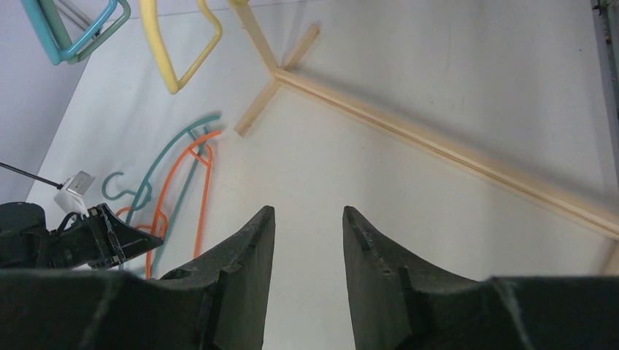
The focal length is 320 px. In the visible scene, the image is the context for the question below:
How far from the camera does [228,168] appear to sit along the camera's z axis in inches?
23.58

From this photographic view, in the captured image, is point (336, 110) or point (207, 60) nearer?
point (336, 110)

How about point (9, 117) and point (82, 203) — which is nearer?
point (82, 203)

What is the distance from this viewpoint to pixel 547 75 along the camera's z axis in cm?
50.5

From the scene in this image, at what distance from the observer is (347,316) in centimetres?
46.0

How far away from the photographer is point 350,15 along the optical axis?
64.8cm

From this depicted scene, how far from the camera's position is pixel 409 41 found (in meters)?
0.591

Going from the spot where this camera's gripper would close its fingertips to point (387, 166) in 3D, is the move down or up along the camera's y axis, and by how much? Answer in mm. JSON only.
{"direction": "up", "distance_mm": 31}

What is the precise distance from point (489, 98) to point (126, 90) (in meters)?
0.778

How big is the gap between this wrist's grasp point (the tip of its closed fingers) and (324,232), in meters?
0.370

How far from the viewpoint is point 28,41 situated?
2.477 feet

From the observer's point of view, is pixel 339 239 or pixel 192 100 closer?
pixel 339 239

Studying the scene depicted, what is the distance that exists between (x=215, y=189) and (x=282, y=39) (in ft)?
1.151

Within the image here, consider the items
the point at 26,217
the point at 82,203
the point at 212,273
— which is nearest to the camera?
the point at 212,273

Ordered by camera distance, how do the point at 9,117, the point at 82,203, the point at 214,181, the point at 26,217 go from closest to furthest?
the point at 26,217
the point at 82,203
the point at 214,181
the point at 9,117

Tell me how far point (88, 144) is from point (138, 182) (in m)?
0.198

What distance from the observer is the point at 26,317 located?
31 mm

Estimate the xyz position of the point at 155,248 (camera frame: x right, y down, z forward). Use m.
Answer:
(-0.279, 0.130, 0.555)

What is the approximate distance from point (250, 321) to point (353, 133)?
1.615 ft

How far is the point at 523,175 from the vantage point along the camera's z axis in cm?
43.1

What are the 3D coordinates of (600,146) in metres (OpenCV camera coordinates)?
(0.418, -0.041, 0.452)

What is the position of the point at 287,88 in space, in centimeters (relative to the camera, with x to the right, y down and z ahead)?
(-5.0, -17.2, 62.4)

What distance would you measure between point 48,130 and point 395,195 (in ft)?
2.919

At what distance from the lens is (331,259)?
494 millimetres

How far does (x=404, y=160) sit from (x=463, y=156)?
0.091m

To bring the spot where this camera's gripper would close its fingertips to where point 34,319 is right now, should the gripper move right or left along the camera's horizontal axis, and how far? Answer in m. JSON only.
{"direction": "left", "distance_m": 0.026}

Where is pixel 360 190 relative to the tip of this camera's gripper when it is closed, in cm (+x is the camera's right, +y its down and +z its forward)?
(8.0, 0.9, 37.0)
